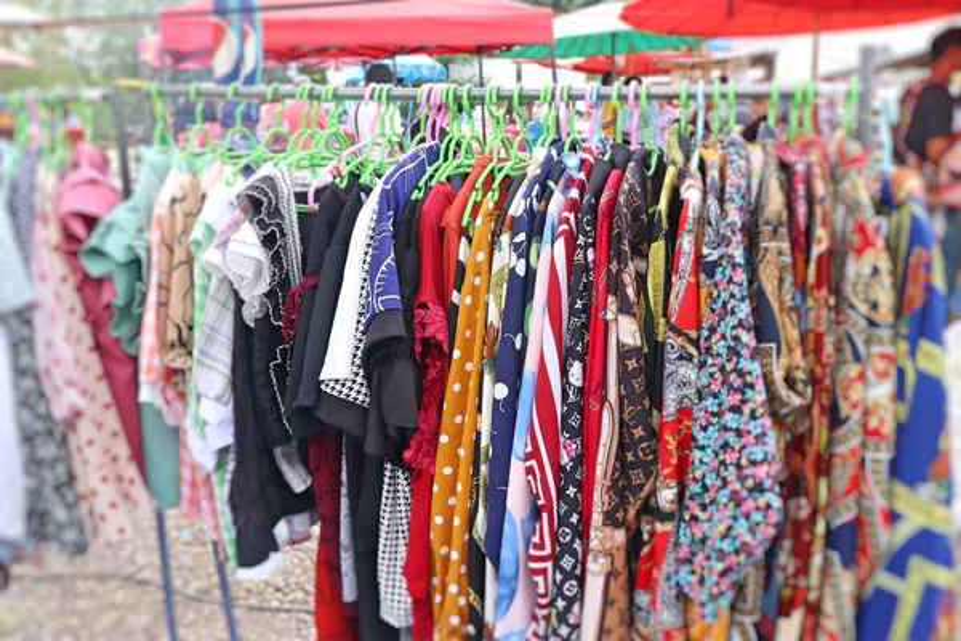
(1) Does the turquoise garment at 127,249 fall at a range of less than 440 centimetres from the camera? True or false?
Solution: true
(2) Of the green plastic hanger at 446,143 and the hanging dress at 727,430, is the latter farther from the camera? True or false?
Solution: false
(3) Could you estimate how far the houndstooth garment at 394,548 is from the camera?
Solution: 198 centimetres
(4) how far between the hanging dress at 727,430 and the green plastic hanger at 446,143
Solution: 83 centimetres
